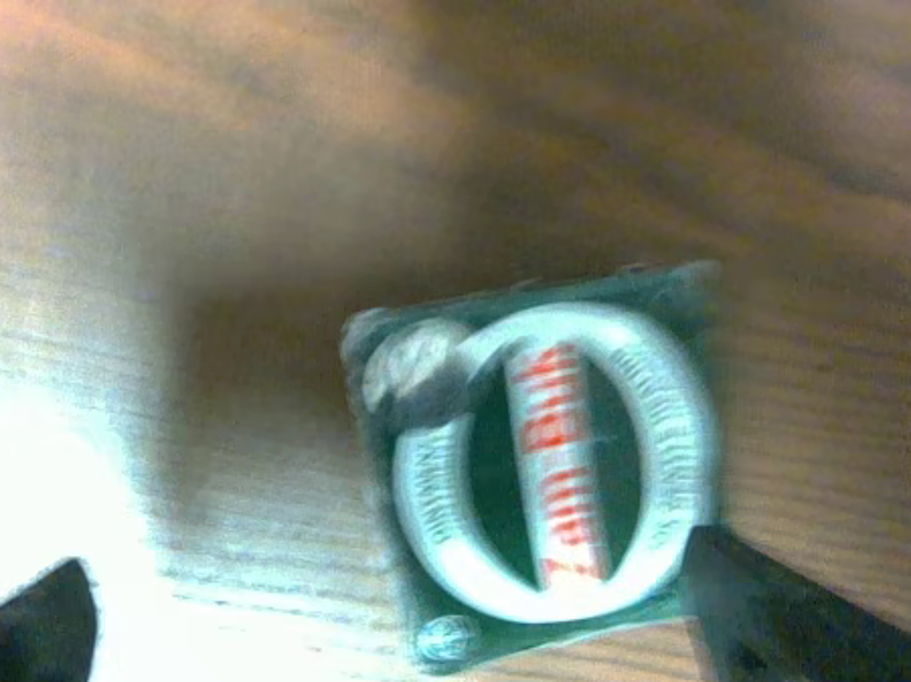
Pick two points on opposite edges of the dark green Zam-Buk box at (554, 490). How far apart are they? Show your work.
True span: about 6.3 cm
Opposite edges: (526, 290), (576, 638)
Span in the image = sqrt((576 - 526)^2 + (638 - 290)^2) = 352 px
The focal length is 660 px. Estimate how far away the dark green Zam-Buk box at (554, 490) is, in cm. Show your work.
Distance from the camera = focal length * true span / span in the image = 660 * 6.3 / 352 = 11.8 cm
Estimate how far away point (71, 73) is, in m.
0.124
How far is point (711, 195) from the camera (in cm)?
14.1
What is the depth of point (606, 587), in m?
0.117
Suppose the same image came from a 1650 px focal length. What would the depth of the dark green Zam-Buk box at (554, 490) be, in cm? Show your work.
Distance from the camera = focal length * true span / span in the image = 1650 * 6.3 / 352 = 29.5 cm
